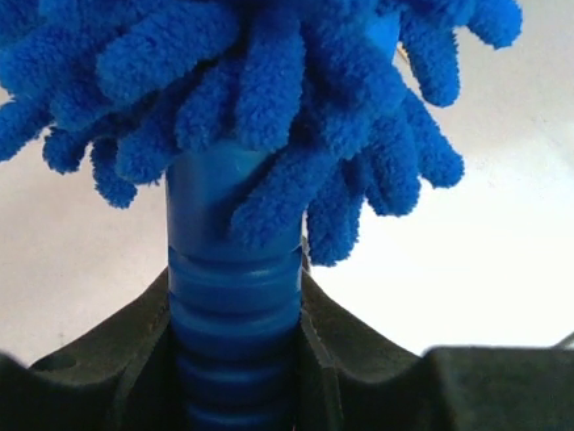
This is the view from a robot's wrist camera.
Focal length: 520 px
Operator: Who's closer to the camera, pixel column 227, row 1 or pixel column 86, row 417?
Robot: Pixel column 86, row 417.
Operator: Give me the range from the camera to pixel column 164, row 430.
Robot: Approx. 8.8 cm.
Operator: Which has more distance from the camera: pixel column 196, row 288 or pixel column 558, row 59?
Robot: Pixel column 558, row 59.
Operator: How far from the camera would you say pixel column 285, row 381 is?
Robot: Approx. 10.4 cm.
